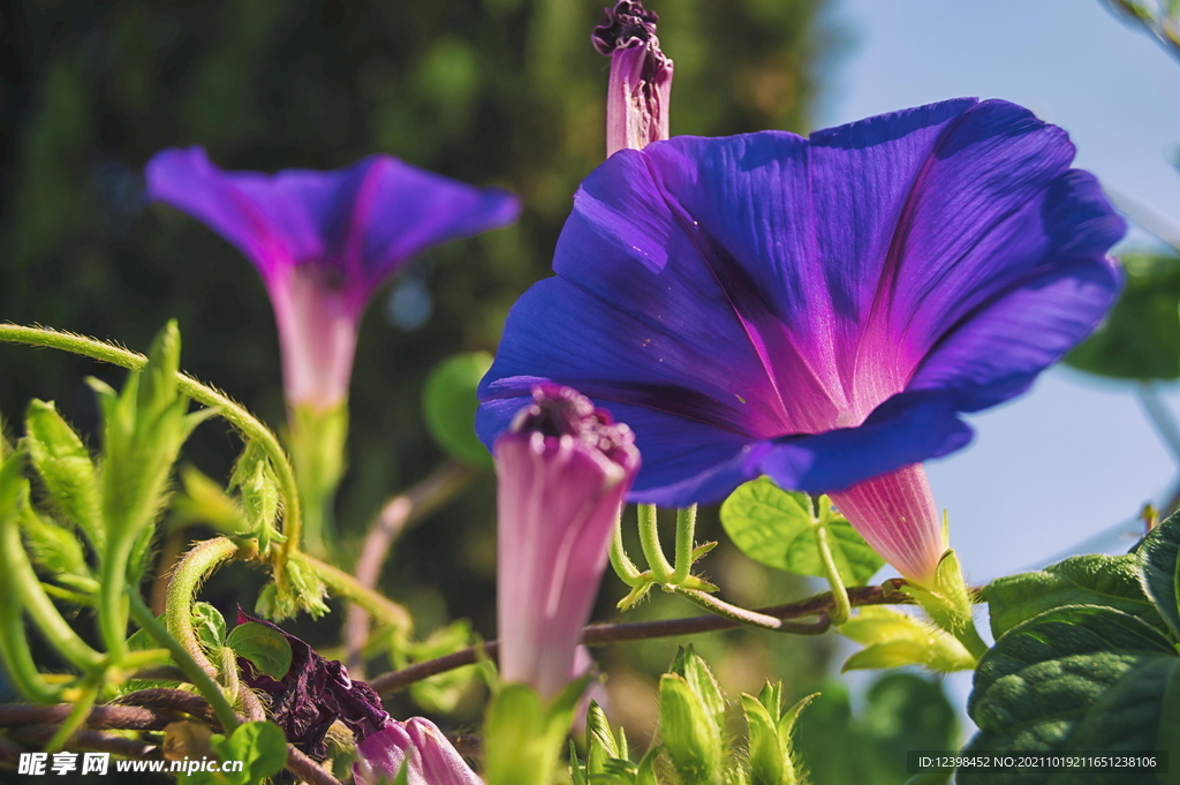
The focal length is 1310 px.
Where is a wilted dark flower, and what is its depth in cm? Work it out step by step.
Position in the image: (314, 696)
Edge pixels: (237, 623), (373, 733)
Span in the image = sqrt((373 - 237)**2 + (733 - 623)**2) = 175 px
True span ~ 2.0 cm
Depth = focal length * true span / span in the image = 1310 * 2.0 / 175 = 15.0 cm
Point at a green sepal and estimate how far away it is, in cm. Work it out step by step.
Position in the image: (143, 437)
Edge pixels: (119, 538), (171, 322)
Span in the image = sqrt((171 - 119)**2 + (538 - 322)**2) = 222 px
True span ~ 2.0 cm
Depth = focal length * true span / span in the image = 1310 * 2.0 / 222 = 11.8 cm
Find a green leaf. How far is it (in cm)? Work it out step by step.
Position in the image: (1068, 590)
Edge pixels: (986, 599), (1139, 581)
Span in the image = sqrt((1139 - 986)**2 + (599 - 581)**2) = 154 px
True span ~ 1.8 cm
Depth = focal length * true span / span in the image = 1310 * 1.8 / 154 = 15.3 cm
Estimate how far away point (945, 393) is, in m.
0.133
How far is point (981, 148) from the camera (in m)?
0.155
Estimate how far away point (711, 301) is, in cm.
16.9
